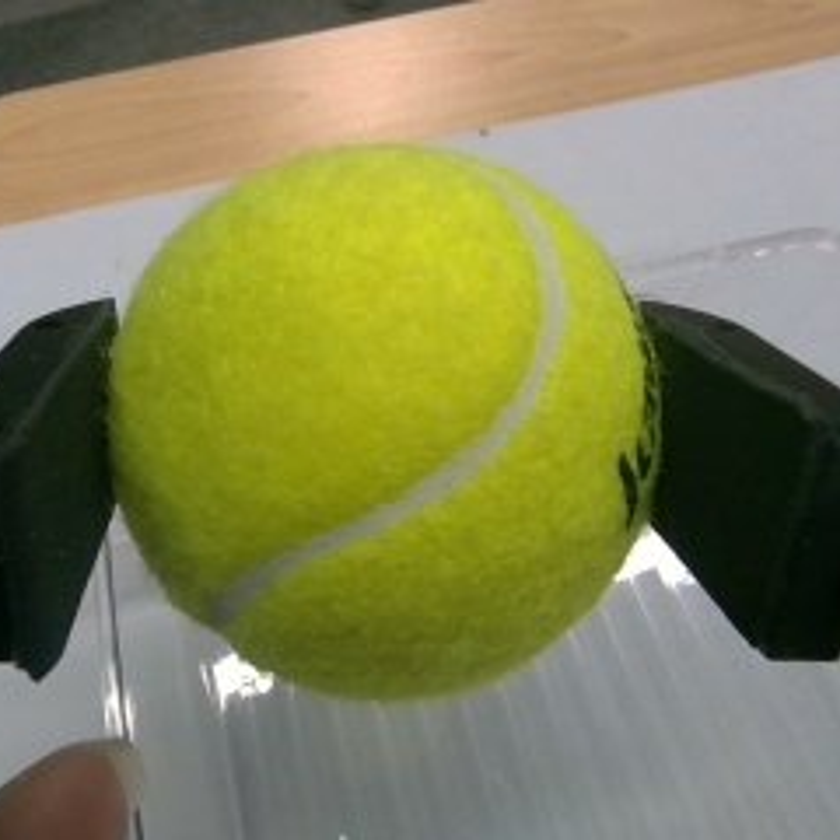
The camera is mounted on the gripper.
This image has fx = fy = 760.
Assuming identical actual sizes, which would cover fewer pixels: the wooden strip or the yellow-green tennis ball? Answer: the wooden strip
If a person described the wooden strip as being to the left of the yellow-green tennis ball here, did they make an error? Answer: no
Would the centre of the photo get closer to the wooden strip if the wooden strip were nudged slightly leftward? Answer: no
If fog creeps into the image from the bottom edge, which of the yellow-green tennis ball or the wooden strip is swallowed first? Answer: the yellow-green tennis ball
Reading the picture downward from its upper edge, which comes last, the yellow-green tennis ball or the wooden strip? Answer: the yellow-green tennis ball
